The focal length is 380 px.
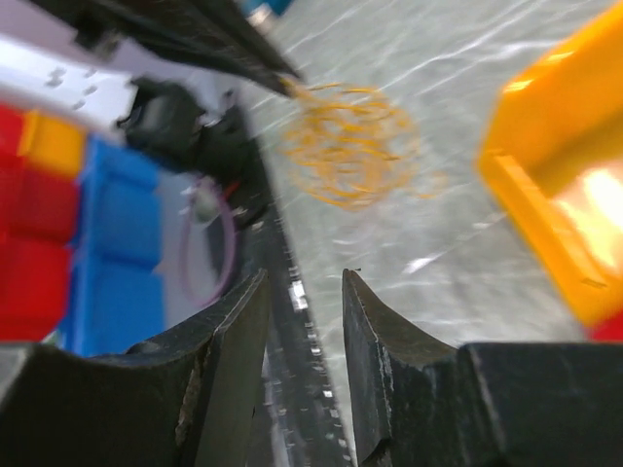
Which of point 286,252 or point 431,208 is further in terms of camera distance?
point 286,252

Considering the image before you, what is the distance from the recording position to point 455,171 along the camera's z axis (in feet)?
0.992

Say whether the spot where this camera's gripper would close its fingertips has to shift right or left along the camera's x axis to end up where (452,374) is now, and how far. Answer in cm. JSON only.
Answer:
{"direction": "right", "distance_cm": 1.9}

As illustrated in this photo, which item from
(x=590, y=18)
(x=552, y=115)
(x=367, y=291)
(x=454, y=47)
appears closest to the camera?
(x=367, y=291)

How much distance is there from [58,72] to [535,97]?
40.7cm

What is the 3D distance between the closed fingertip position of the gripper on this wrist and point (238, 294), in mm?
39

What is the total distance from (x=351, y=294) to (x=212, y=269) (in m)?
0.390

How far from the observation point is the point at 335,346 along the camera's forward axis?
331 millimetres

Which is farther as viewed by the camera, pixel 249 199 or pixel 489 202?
pixel 249 199

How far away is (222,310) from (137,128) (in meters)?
0.348

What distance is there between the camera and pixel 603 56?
196 mm

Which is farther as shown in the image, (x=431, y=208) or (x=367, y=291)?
(x=431, y=208)

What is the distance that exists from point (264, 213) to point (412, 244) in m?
0.197

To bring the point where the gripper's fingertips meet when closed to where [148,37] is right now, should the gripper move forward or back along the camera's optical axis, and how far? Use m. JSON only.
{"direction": "forward", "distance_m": 0.026}

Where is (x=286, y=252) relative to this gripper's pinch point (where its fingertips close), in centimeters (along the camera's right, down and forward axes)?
(-2.8, 0.3, 25.4)

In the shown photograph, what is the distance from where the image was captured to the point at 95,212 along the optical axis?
52.0 cm

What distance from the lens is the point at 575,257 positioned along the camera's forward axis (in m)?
0.195

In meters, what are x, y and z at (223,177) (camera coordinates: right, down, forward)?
(-0.120, -0.068, 0.481)

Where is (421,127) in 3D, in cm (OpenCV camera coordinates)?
(9.0, -9.1, 33.6)

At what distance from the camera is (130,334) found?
46.9 centimetres

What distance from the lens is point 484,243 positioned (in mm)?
272

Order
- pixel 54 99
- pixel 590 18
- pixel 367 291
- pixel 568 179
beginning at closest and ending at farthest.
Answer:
1. pixel 367 291
2. pixel 568 179
3. pixel 590 18
4. pixel 54 99

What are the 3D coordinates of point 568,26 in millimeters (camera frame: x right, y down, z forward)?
(181, -148, 274)

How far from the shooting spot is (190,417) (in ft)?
0.208

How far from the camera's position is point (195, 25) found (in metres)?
0.156

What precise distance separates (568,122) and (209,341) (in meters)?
0.249

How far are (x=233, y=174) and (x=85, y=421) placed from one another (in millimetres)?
458
